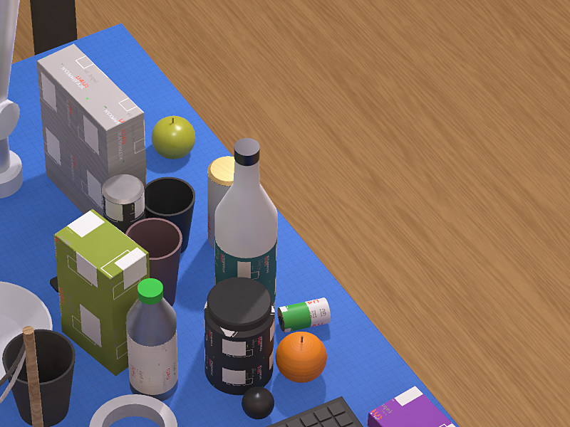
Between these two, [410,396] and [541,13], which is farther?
[541,13]

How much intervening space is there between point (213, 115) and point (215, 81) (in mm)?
100

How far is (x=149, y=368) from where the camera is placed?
2.547m

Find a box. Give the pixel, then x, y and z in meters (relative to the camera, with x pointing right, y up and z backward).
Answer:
(98, 286), at (-0.222, -0.087, -2.524)

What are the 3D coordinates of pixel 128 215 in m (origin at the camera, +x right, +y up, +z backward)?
(-0.197, -0.002, -2.662)

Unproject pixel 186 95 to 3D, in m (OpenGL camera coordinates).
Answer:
(-0.198, 0.238, -4.248)

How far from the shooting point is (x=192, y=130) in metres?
2.868

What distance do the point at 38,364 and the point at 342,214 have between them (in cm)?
151.9

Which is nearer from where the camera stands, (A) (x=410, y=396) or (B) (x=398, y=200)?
(A) (x=410, y=396)

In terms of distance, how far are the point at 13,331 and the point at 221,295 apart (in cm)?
29.8

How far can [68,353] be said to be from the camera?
2.540 meters

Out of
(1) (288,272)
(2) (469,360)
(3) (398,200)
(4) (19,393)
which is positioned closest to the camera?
(4) (19,393)

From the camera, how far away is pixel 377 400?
102.49 inches

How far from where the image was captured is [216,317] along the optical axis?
251.5 centimetres

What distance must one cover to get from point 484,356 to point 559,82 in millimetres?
756

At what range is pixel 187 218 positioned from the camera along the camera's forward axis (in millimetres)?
2716

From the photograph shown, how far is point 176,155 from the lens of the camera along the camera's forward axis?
2.862 meters

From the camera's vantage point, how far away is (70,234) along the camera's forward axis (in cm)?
254.0
